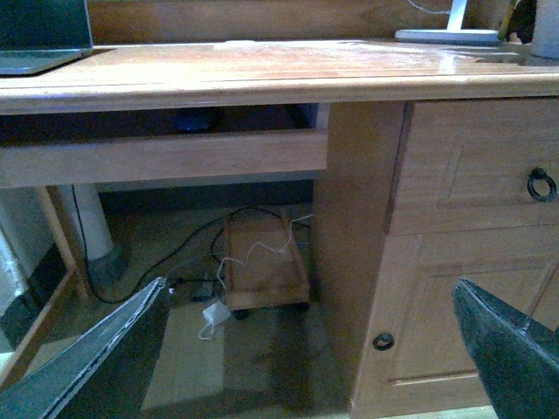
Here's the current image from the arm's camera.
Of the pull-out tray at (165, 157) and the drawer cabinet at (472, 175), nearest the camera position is the pull-out tray.
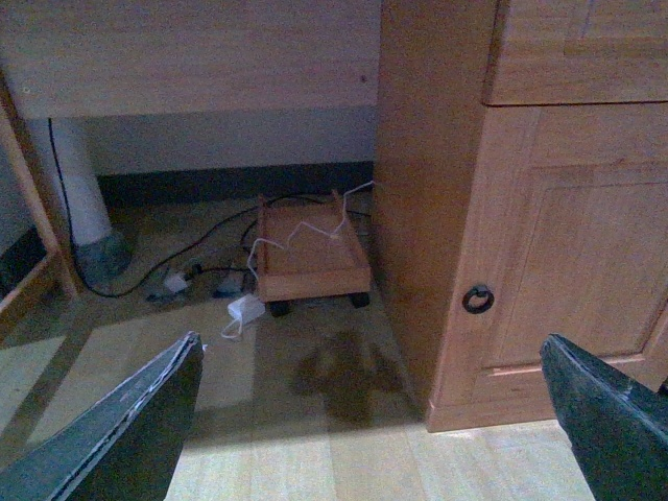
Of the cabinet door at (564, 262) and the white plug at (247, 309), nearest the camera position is the cabinet door.
